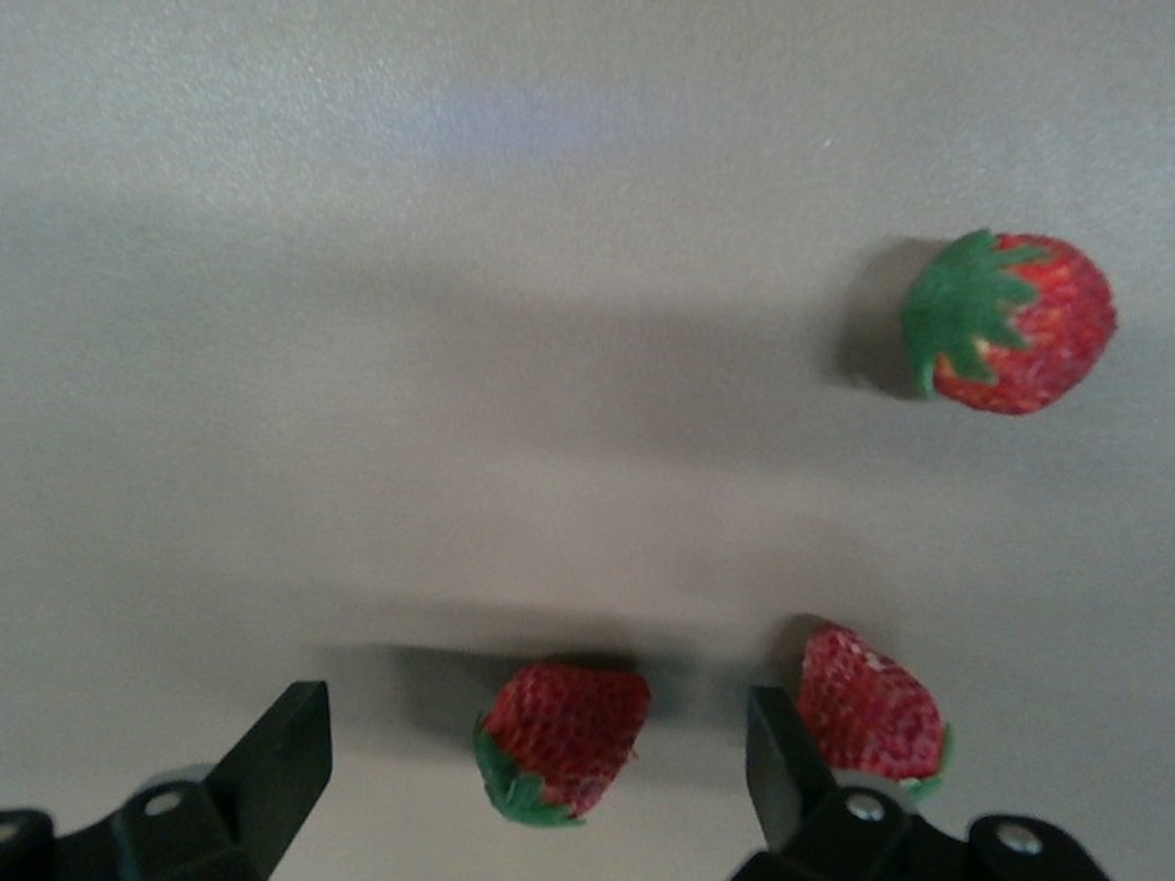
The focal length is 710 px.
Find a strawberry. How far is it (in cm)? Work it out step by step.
Position in the image: (1010, 320)
Edge pixels: (994, 410), (1023, 236)
Size in the image = sqrt((1023 - 994)^2 + (410 - 236)^2) = 176 px
True size ≈ 2.9 cm
Distance from the camera = focal length * true size / size in the image = 710 * 2.9 / 176 = 11.7 cm
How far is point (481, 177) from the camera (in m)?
0.13
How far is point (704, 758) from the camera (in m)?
0.17
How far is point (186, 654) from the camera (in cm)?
16.6
